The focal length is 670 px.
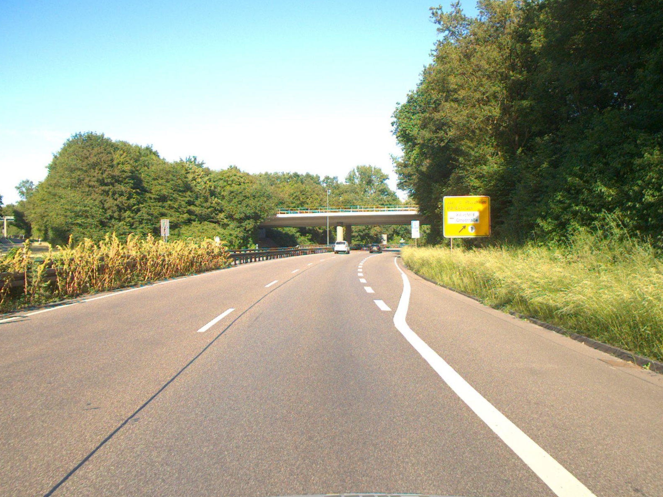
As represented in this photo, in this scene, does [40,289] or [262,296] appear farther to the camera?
[262,296]

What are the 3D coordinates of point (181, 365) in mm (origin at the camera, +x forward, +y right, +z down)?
(7861, -1748, 1296)

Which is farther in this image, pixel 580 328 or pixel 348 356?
pixel 580 328

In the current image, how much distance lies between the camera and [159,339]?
9620mm

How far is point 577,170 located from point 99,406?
21933 millimetres

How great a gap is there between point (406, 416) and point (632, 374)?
11.9 ft

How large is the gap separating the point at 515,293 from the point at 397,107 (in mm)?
45031

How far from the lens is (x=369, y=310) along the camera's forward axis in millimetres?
14365

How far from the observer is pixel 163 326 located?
11170 mm

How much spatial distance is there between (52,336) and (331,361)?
4.10m

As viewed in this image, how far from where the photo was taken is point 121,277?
20423mm

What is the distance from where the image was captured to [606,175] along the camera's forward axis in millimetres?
21876

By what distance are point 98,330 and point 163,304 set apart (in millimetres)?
4017

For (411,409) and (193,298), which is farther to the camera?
(193,298)

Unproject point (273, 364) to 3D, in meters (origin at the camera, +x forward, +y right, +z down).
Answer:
(8.01, -0.69, 1.31)

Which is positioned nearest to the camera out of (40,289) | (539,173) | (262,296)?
(40,289)

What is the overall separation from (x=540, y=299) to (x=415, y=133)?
151 feet

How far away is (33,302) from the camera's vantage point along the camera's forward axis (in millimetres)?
13785

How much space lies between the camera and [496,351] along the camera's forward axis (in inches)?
372

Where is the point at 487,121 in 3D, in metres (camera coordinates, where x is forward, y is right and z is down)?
(42.05, 9.77, -7.62)

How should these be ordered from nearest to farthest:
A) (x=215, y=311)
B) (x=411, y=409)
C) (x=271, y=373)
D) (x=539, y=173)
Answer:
(x=411, y=409)
(x=271, y=373)
(x=215, y=311)
(x=539, y=173)

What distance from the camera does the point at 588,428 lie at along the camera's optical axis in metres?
5.56

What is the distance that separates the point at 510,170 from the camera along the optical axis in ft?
117
